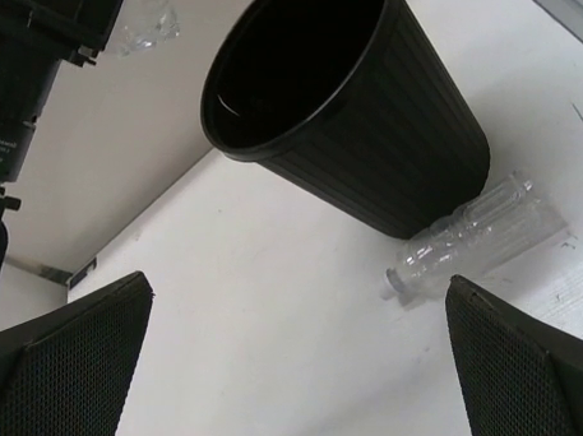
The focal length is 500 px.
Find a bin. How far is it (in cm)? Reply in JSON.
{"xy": [343, 94], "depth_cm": 40.1}
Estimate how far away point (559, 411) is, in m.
0.078
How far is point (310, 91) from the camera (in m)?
0.618
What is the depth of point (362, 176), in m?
0.487
